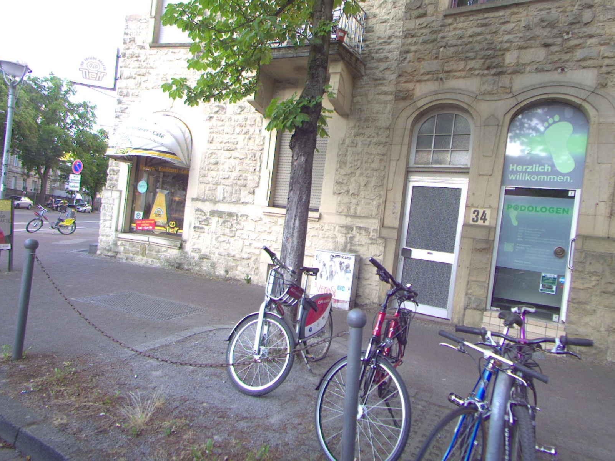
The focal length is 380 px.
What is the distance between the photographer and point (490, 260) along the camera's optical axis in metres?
6.00

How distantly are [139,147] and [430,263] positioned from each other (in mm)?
6308

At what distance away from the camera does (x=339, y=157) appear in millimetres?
7431

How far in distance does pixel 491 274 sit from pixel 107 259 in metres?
8.53

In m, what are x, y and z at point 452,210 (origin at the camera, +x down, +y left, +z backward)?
(-0.34, -2.55, -6.57)

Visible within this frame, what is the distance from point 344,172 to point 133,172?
5.53 m

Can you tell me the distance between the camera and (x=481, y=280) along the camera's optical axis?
19.8 ft

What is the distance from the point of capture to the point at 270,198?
26.7ft

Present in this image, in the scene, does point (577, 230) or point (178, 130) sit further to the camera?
point (178, 130)

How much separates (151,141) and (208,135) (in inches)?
50.5

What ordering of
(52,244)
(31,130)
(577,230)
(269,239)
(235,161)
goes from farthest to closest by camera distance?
1. (31,130)
2. (52,244)
3. (235,161)
4. (269,239)
5. (577,230)

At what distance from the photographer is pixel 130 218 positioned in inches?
380

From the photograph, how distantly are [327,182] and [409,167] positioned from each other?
62.0 inches

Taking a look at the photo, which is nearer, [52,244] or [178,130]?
[178,130]

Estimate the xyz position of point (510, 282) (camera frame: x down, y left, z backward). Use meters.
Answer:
(1.02, -4.19, -7.68)

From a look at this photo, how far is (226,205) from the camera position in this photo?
8479 mm

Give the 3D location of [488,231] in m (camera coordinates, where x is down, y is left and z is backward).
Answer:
(0.02, -2.92, -6.05)

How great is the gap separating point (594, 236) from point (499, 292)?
2.62 m

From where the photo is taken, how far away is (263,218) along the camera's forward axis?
8089 millimetres

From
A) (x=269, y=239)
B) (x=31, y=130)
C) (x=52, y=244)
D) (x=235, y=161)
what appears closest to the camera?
(x=269, y=239)

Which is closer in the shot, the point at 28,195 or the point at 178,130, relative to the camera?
the point at 178,130

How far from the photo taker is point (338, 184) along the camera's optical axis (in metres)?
7.41

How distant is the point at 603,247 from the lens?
17.3ft
